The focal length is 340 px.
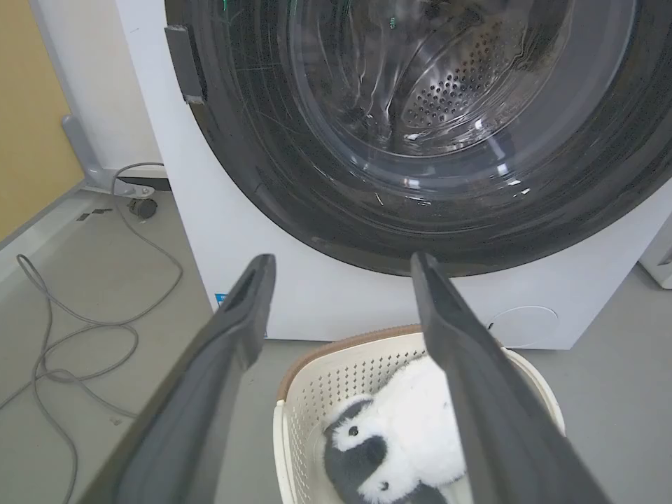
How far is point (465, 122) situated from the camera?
0.388 m

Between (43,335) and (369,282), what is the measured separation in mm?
637

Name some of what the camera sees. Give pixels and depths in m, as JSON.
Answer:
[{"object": "washing machine door", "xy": [458, 139], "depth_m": 0.398}]

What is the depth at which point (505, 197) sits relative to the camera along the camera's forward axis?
1.192ft

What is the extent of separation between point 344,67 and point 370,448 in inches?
16.80

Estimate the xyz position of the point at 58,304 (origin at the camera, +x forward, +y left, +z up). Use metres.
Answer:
(0.712, 0.572, -0.109)

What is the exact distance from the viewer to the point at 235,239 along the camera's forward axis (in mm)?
455

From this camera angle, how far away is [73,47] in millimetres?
799

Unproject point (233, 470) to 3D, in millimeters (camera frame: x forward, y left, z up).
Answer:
(476, 141, -300)

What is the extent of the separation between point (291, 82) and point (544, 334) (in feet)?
1.748

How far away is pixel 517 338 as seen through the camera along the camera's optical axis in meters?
0.554

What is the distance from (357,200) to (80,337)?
2.008 ft

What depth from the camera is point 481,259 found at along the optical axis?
39.4 centimetres

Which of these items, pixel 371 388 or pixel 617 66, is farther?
pixel 371 388

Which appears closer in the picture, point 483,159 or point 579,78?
point 579,78

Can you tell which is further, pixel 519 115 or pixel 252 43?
pixel 519 115

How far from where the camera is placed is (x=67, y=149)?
34.79 inches

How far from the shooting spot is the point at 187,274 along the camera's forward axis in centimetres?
77.1
